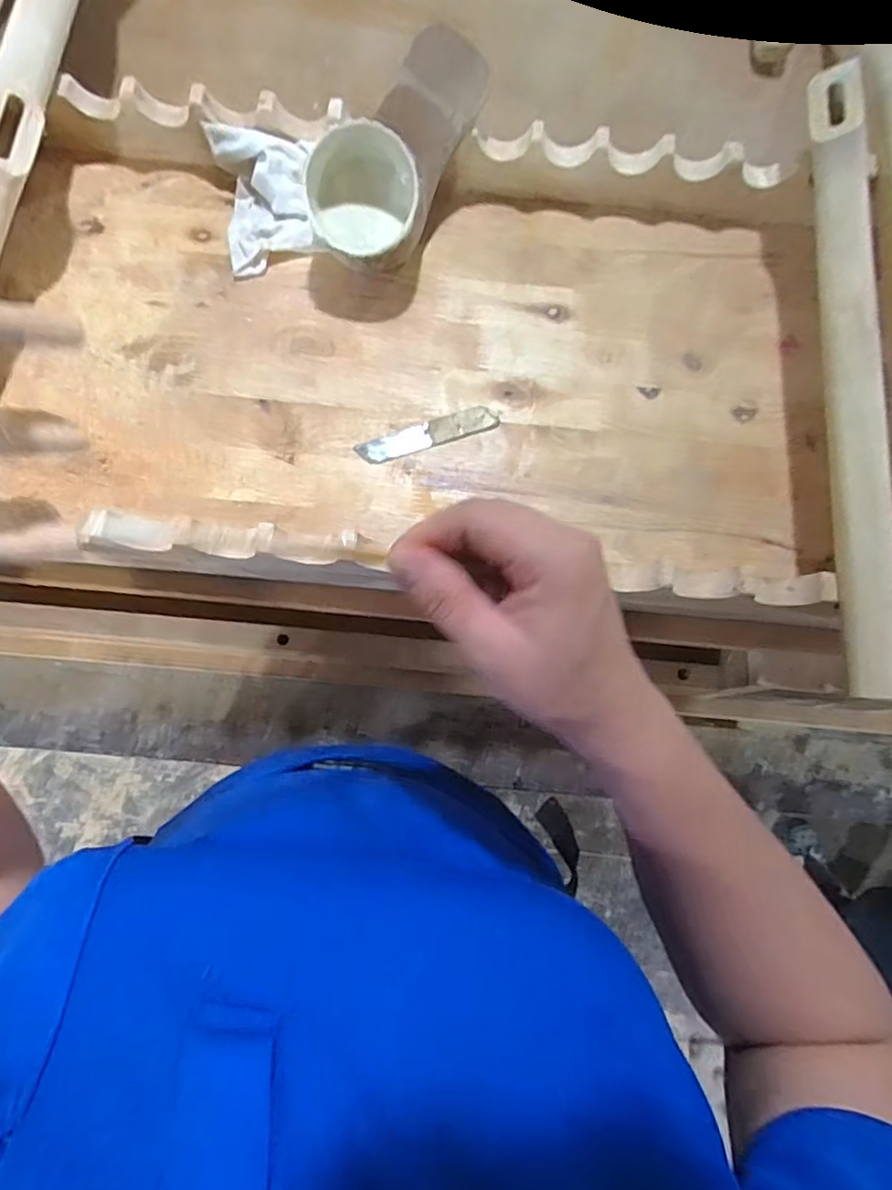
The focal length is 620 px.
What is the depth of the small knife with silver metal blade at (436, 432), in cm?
44.1
